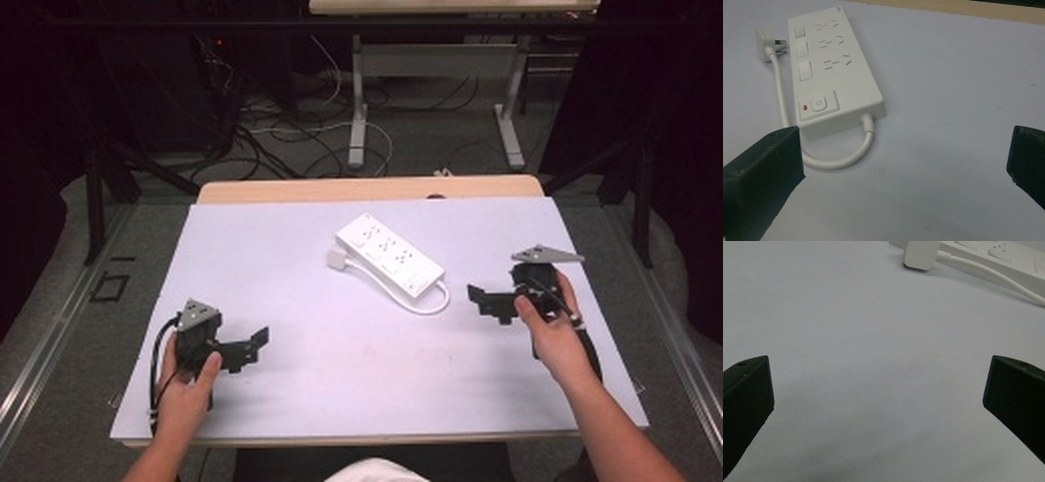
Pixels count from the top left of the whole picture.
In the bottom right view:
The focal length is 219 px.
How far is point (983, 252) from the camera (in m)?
0.27
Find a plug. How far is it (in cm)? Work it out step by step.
Position in the image: (921, 256)
Edge pixels: (904, 256), (935, 256)
Span in pixels = 935 - 904 = 31 px
Real span ≈ 3.6 cm
Distance from the camera = focal length * real span / span in pixels = 219 * 3.6 / 31 = 25.4 cm
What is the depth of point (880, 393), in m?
0.15
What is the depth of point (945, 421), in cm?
14.7
